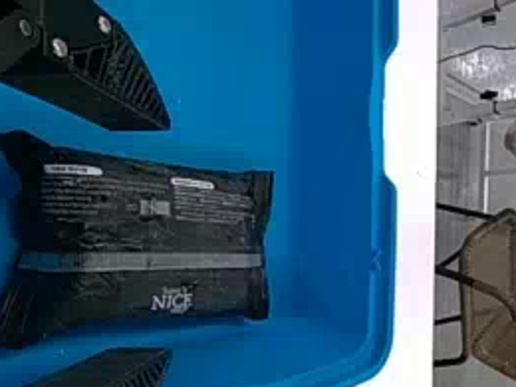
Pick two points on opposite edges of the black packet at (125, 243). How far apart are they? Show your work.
Real size ≈ 11.2 cm
Endpoints: (23, 240), (263, 247)
Size in the image = √((263 − 23)² + (247 − 240)²) = 240 px
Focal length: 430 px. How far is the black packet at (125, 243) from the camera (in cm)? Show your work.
Depth = focal length × real size / size in the image = 430 × 11.2 / 240 = 20.1 cm
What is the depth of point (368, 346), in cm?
25.9
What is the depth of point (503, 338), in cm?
136.0
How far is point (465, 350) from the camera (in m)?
1.269
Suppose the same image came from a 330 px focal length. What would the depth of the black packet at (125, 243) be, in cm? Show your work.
Depth = focal length × real size / size in the image = 330 × 11.2 / 240 = 15.4 cm
